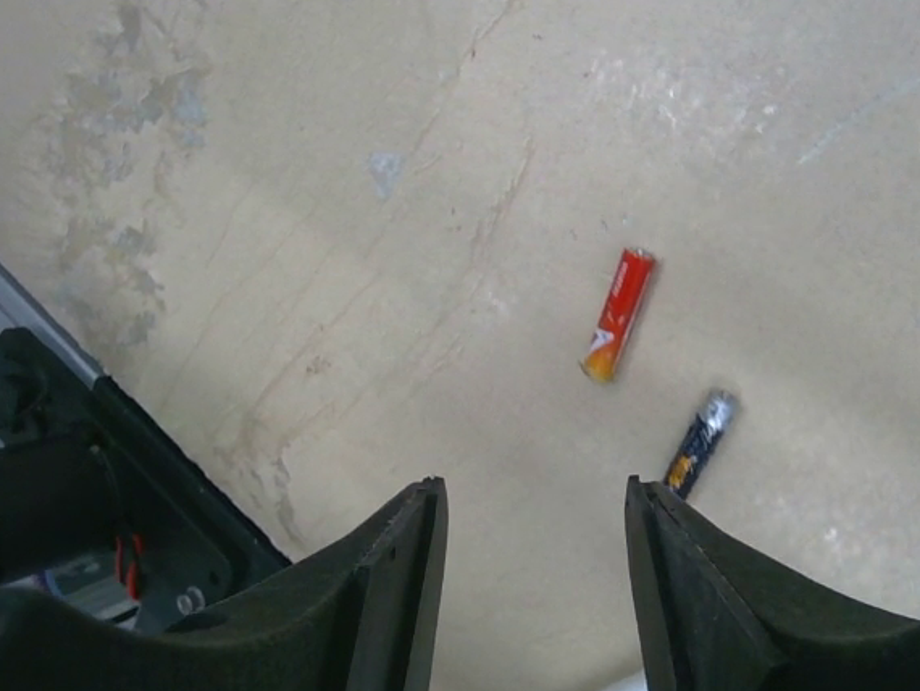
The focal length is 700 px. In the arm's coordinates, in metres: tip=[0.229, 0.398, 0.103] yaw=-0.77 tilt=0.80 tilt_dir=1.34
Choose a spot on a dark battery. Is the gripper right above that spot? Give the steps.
Dark battery: at (715, 414)
Spot straight below the gripper: (666, 405)
Gap right in the picture ≈ 0.018 m
Gap up in the picture ≈ 0.001 m
Picture right, in the arm's axes = (cos(yaw), sin(yaw)) = (cos(-0.77), sin(-0.77)) = (0.718, -0.696)
Picture up, in the arm's axes = (-sin(yaw), cos(yaw)) = (0.696, 0.718)
Move = gap right * picture right + gap up * picture up = 0.018 * (0.718, -0.696) + 0.001 * (0.696, 0.718) = (0.014, -0.012) m
New position = tip + move = (0.229, 0.398) + (0.014, -0.012) = (0.243, 0.386) m
Length of the move = sqrt(0.014^2 + (-0.012)^2) = 0.018 m
Lined up (within 0.02 m)? 0.018 < 0.02, so yes
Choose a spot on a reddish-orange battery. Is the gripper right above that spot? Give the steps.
Reddish-orange battery: at (639, 262)
Spot straight below the gripper: (666, 405)
Gap right in the picture ≈ -0.006 m
Gap up in the picture ≈ 0.045 m
Picture right, in the arm's axes = (cos(yaw), sin(yaw)) = (cos(-0.77), sin(-0.77)) = (0.718, -0.696)
Picture up, in the arm's axes = (-sin(yaw), cos(yaw)) = (0.696, 0.718)
Move = gap right * picture right + gap up * picture up = -0.006 * (0.718, -0.696) + 0.045 * (0.696, 0.718) = (0.027, 0.036) m
New position = tip + move = (0.229, 0.398) + (0.027, 0.036) = (0.256, 0.434) m
Length of the move = sqrt(0.027^2 + 0.036^2) = 0.045 m
Lined up (within 0.02 m)? 0.045 >= 0.02, so no
